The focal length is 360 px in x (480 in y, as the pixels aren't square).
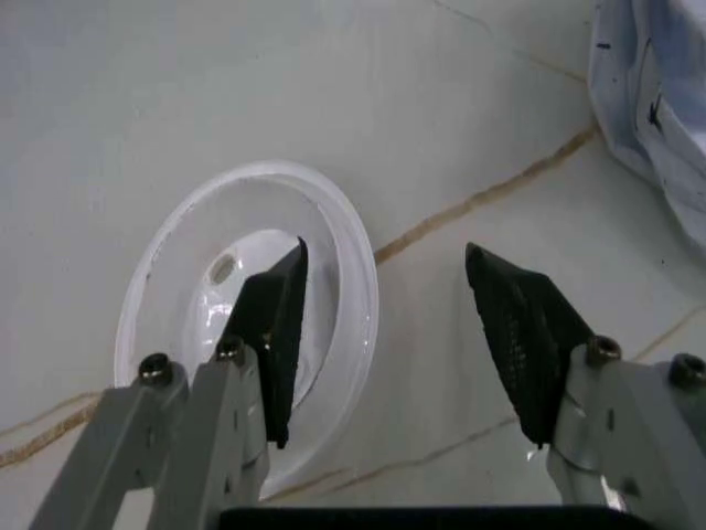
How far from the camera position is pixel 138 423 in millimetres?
69

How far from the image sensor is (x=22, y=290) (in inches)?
6.27

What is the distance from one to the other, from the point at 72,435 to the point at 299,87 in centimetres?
14.1

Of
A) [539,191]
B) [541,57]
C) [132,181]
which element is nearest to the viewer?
[539,191]

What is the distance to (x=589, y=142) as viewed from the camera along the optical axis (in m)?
0.13

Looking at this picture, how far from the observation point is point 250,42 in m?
0.19

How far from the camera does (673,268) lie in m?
0.11

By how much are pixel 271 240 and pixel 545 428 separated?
101 millimetres

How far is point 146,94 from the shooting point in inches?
7.50

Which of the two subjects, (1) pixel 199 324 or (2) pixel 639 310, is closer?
(2) pixel 639 310

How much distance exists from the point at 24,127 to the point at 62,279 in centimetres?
9.6

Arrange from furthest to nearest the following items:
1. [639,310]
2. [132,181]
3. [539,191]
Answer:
[132,181], [539,191], [639,310]

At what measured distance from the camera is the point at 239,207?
140 millimetres

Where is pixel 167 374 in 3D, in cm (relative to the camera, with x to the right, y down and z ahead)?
(-4.1, 1.8, 7.9)

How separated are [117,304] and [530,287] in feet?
0.50

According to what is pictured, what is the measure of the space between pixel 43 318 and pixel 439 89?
185 millimetres

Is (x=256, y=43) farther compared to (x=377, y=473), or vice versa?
(x=256, y=43)

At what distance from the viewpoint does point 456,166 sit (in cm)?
13.8

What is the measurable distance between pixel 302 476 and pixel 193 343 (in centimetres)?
5.2

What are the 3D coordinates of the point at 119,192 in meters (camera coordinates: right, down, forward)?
(-0.110, -0.026, 0.169)

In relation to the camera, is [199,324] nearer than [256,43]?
Yes

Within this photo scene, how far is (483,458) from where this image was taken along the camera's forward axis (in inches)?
4.00

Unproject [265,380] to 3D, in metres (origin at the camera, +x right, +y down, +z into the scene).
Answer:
(-0.020, 0.020, 0.084)
